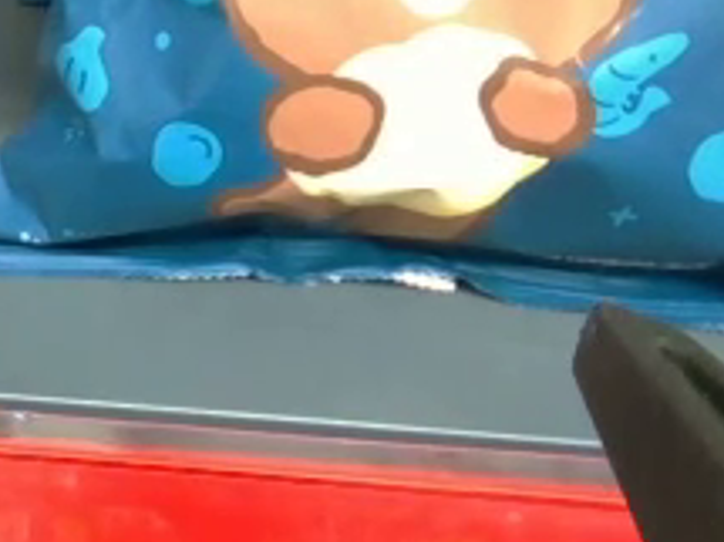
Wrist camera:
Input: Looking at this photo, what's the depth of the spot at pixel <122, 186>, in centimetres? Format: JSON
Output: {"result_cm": 22.5}
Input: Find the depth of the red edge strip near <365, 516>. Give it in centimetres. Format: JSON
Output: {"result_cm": 22.5}
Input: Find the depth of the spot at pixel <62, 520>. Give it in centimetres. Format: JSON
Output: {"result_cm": 21.8}
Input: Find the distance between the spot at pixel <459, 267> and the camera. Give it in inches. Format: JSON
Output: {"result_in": 10.4}
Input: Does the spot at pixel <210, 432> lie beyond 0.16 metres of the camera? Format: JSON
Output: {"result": true}
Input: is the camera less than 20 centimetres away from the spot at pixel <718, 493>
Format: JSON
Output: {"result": true}
